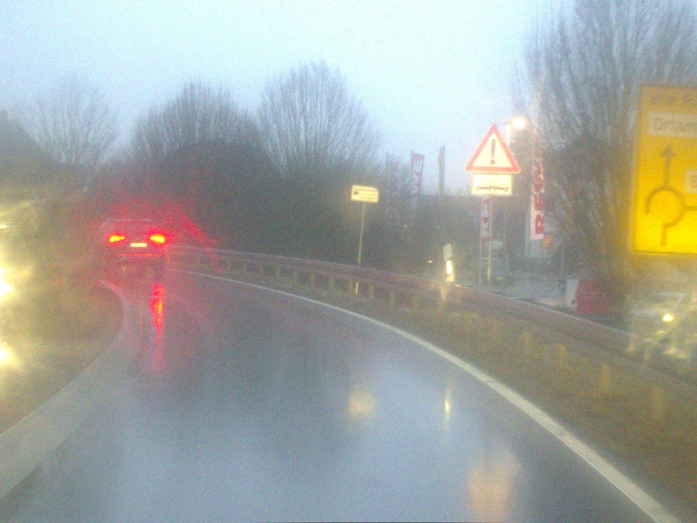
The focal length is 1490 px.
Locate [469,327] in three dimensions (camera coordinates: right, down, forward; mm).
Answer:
(1829, 982, 22510)

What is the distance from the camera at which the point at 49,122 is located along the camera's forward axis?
22970 millimetres

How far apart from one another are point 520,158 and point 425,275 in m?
2.33

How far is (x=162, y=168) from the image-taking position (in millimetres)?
60159

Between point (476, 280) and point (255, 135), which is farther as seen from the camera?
point (255, 135)

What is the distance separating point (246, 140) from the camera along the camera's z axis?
49.5m

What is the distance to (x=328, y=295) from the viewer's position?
1284 inches

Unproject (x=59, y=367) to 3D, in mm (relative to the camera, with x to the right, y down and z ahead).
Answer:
(-2783, 1015, 14434)

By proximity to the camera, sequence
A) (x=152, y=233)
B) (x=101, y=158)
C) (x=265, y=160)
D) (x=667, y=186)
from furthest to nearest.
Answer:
(x=265, y=160)
(x=152, y=233)
(x=101, y=158)
(x=667, y=186)

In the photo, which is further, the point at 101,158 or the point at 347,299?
the point at 347,299

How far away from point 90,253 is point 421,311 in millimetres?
5306

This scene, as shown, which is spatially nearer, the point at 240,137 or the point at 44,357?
the point at 44,357

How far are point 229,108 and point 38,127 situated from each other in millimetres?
37329

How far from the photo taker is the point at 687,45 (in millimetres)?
25121

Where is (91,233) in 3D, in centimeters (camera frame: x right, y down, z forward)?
(-397, -43, 2308)

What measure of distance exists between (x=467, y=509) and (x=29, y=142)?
8636mm

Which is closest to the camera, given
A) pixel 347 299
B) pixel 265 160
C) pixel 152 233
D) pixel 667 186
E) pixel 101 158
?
pixel 667 186

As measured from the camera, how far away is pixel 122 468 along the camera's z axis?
22.9 m

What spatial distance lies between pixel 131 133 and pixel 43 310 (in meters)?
8.06

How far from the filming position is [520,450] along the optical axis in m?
22.3

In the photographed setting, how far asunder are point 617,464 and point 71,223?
14.6 metres

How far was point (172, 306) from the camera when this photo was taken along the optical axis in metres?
44.5

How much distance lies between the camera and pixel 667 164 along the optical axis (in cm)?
1494
